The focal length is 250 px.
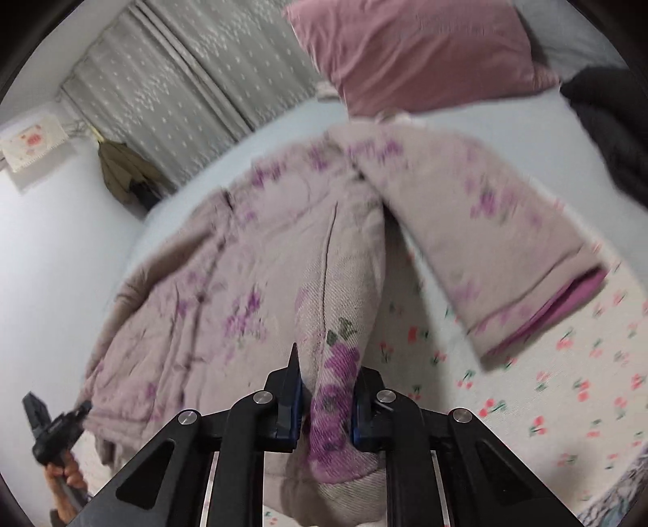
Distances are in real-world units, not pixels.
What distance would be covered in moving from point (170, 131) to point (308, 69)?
1.529 m

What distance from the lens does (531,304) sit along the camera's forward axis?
5.18 inches

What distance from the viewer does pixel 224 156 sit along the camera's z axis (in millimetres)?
1287

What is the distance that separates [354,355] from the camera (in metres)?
0.097

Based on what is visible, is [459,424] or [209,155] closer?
[459,424]

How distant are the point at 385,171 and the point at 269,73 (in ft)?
8.263

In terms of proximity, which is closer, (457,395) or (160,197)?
(457,395)

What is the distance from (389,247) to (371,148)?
0.144 meters

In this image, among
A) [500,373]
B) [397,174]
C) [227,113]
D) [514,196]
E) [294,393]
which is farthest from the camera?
[227,113]

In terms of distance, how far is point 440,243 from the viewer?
0.192m

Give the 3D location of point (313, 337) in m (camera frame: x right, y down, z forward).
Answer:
(-0.005, 0.024, 0.104)

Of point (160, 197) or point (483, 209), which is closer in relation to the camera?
point (483, 209)

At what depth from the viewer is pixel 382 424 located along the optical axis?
0.071 metres

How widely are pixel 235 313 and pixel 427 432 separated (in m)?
0.233

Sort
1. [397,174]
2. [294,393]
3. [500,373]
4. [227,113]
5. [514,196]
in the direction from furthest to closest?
[227,113], [397,174], [514,196], [500,373], [294,393]

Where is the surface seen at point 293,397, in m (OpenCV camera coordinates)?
(-0.011, 0.041, 0.081)

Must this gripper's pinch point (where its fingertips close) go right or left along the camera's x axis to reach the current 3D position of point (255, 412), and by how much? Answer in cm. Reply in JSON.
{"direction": "left", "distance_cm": 2.3}

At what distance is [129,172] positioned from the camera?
1.727 m

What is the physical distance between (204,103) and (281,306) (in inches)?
103.11

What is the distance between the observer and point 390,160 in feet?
0.862

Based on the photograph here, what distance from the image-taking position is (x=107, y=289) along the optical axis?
1430 millimetres

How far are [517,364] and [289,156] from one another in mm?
475

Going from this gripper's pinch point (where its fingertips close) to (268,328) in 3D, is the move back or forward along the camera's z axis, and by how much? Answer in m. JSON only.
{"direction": "forward", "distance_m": 0.083}

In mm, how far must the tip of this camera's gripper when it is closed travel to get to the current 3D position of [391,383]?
71

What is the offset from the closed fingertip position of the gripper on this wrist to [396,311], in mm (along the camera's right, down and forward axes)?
(58, -12, 72)

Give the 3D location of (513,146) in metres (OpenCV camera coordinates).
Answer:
(0.258, -0.185, 0.233)

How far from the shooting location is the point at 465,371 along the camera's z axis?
145 mm
